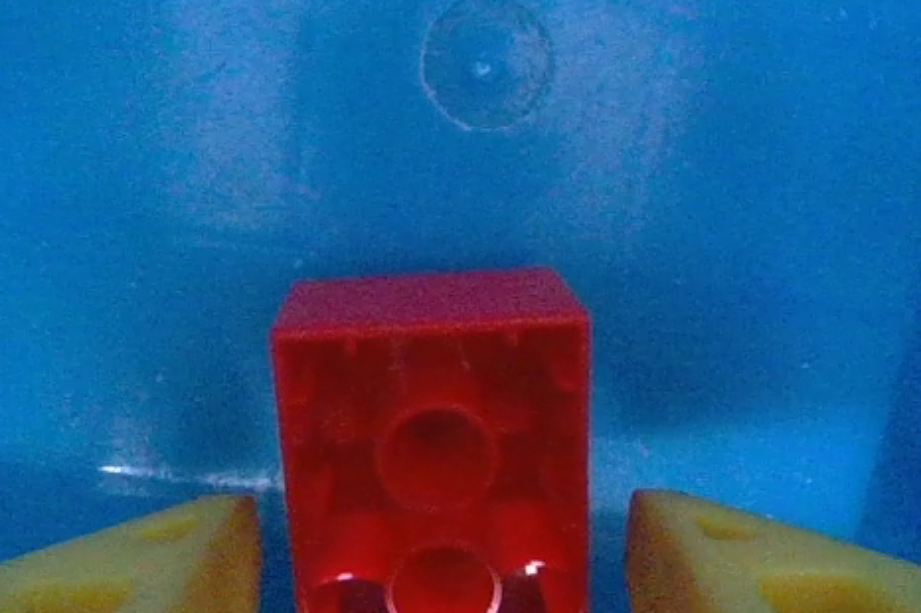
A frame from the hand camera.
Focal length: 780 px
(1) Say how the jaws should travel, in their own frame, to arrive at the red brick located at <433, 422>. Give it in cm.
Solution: left by 0.1 centimeters; up by 2.1 centimeters; back by 0.5 centimeters
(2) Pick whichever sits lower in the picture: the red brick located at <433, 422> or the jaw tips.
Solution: the jaw tips
